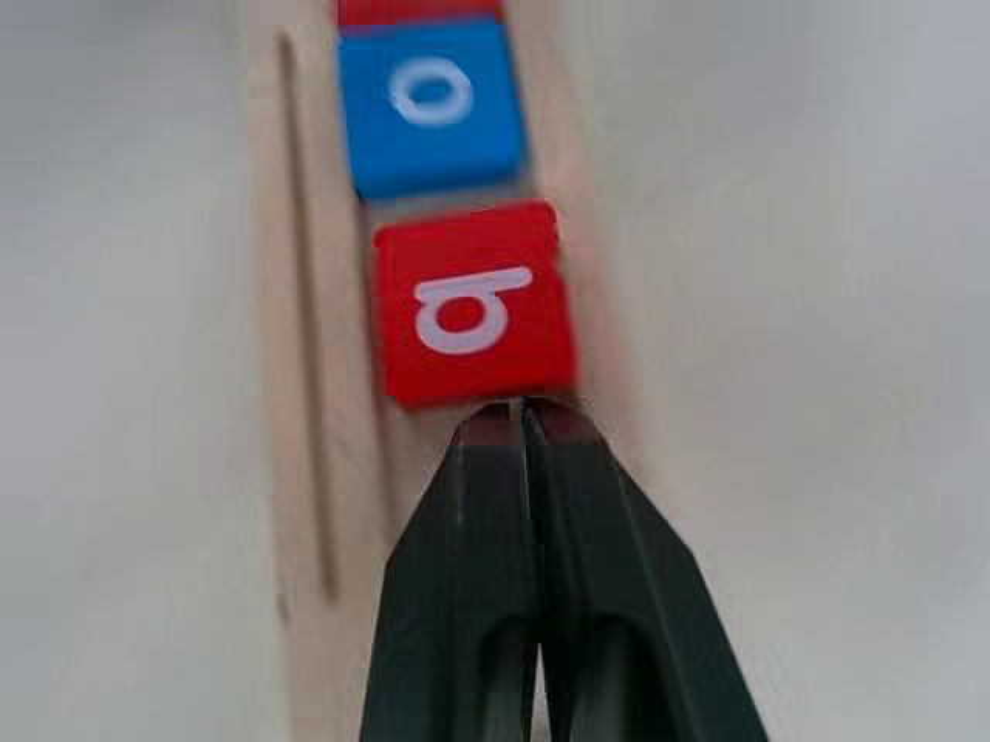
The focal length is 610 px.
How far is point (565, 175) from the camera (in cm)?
11.1
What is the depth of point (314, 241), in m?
0.111
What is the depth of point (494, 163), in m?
0.104
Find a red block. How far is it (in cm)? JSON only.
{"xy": [472, 294], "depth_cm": 9.6}
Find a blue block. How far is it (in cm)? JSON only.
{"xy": [430, 104], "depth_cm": 10.5}
